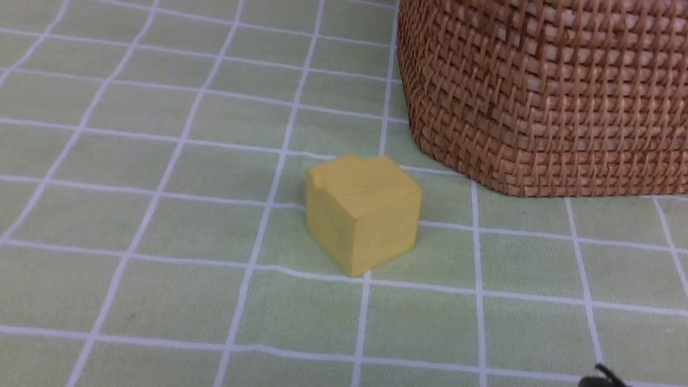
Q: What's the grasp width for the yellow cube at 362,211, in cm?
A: 4.9 centimetres, roughly.
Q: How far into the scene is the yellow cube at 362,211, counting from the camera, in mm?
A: Depth: 246 millimetres.
